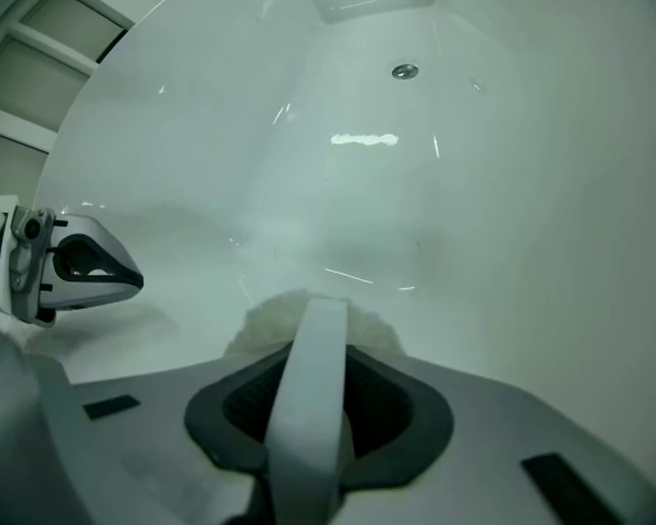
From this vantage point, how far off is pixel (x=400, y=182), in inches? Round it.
~12 in.

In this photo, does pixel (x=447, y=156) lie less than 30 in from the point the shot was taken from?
Yes.

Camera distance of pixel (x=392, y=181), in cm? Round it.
~32 cm.

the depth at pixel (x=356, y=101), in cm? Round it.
~37 cm.

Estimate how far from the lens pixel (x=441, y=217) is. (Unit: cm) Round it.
~27 cm.

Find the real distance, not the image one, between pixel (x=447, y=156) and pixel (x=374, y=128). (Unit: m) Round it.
~0.16 m.

